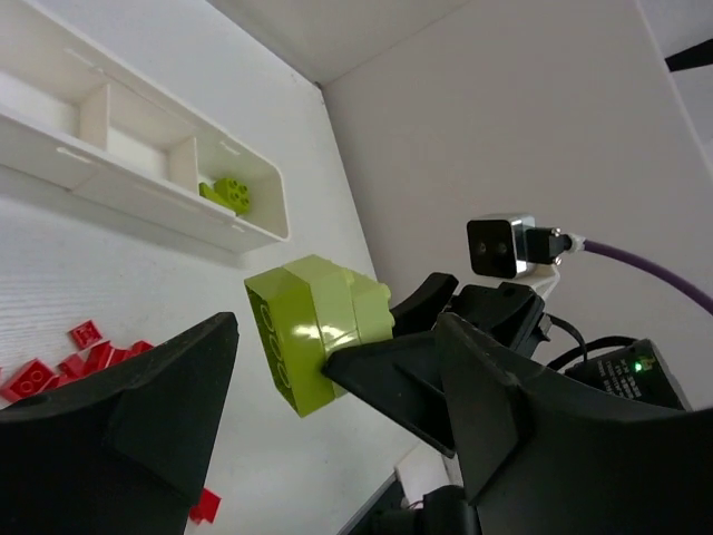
(1) Please tell me the depth of pixel (541, 206) as seen from the camera.
Solution: 731mm
(2) how far pixel (358, 255) from pixel (186, 55)
Solution: 397mm
(3) Give the depth of pixel (358, 255) relative to the camera.
Solution: 764mm
(4) Which has more distance from the camera: pixel (693, 33) or pixel (320, 167)?
Solution: pixel (693, 33)
(5) Depth reading at pixel (637, 344)?
Solution: 248mm
